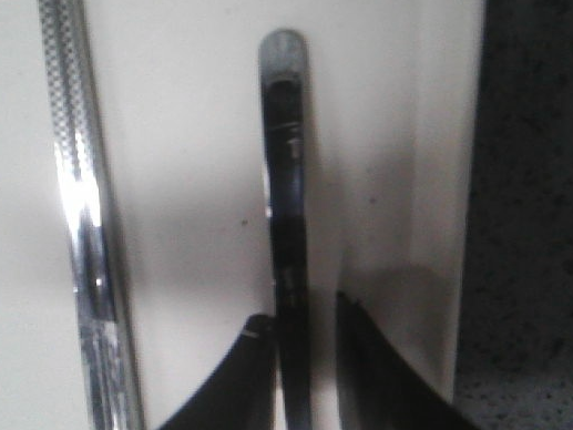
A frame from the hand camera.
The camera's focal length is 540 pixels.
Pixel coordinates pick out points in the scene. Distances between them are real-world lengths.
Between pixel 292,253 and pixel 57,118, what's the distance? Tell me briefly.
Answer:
Somewhere around 5.7 cm.
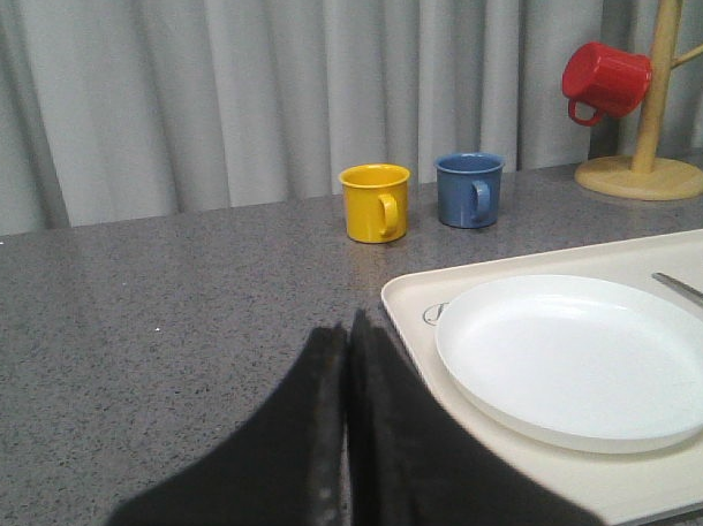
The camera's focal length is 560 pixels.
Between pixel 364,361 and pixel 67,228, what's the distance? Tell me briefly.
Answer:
Somewhere around 73.6 cm.
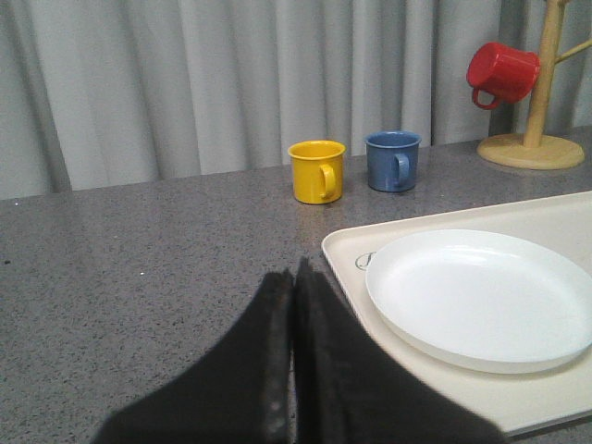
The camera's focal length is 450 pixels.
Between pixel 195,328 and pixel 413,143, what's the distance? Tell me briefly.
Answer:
Somewhere around 38.1 cm.
